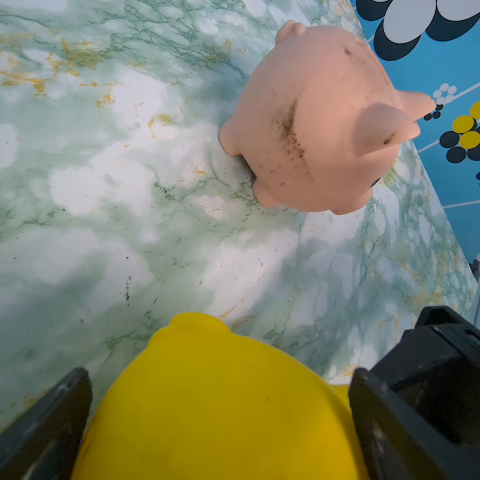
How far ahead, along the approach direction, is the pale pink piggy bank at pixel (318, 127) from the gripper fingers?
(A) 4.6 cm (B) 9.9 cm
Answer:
B
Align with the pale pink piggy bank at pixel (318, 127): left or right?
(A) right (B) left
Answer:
A
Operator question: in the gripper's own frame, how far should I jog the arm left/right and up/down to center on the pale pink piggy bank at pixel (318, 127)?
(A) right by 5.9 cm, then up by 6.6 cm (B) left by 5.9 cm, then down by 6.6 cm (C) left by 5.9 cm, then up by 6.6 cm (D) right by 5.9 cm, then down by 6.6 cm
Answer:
A
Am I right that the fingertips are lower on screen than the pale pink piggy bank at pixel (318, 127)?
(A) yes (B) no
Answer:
A
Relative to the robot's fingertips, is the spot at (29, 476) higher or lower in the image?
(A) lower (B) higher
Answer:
A
